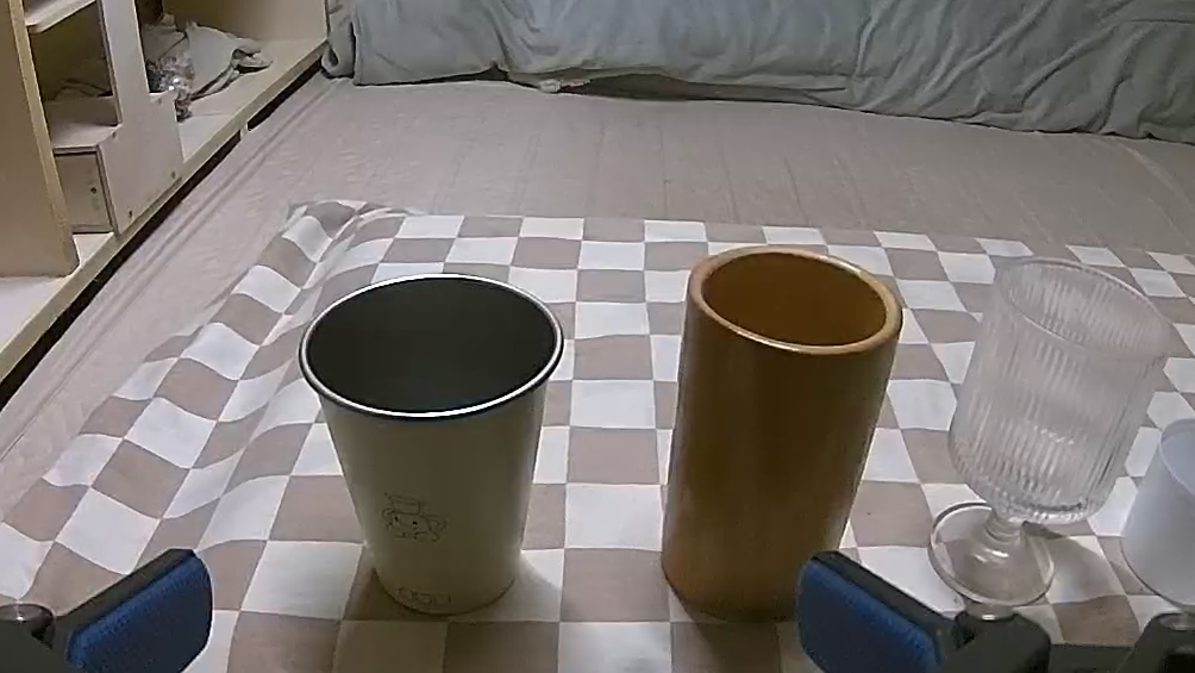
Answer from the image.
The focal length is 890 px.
Q1. Range to the small white cup located at column 1170, row 543 (centimetres)?
A1. Approximately 28.7 centimeters.

Q2. the brown cup located at column 787, row 355 how wide
Give it in centimetres.
A2. Approximately 6.5 centimeters.

Q3. distance the small white cup located at column 1170, row 543 and the brown cup located at column 787, row 355
Give it in centimetres.
A3. Approximately 21.3 centimeters.

